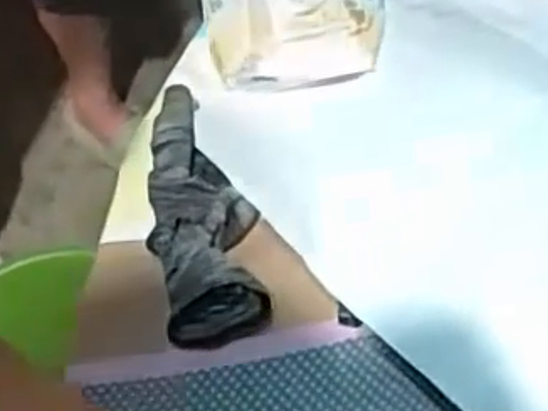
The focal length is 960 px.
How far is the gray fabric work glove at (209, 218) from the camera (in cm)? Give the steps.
Endpoints: (182, 85), (219, 346)
Physical span ~ 14.9 cm
Span in the image = sqrt((219 - 182)**2 + (346 - 85)**2) = 264 px
Depth = focal length * physical span / span in the image = 960 * 14.9 / 264 = 54.2 cm
